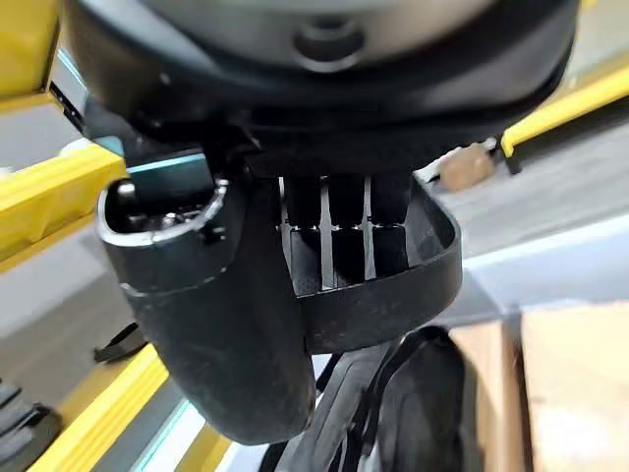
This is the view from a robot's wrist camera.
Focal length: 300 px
1. Report the depth value at the spot at (x=203, y=372). In cm, please.
Roughly 7 cm.
2. Guess how far the spot at (x=440, y=136) is from the lens. In cm, please.
6 cm, roughly.
3. Distance to the spot at (x=443, y=405) exceeds distance to the spot at (x=365, y=333) by how much (cm)?
20 cm.
4. Give the 3D distance separating the spot at (x=443, y=405) and the spot at (x=440, y=136). In cm, please.
Looks like 31 cm.
5. How far apart, point to point, are the spot at (x=365, y=333) and the spot at (x=203, y=372) (cm)?
The distance is about 5 cm.
6. How much distance separates the camera from the spot at (x=240, y=331) (cm)?
Estimated at 7 cm.
7. Work out how far the spot at (x=430, y=106) is from the camera's viewpoint. In cm, please.
Looks like 5 cm.
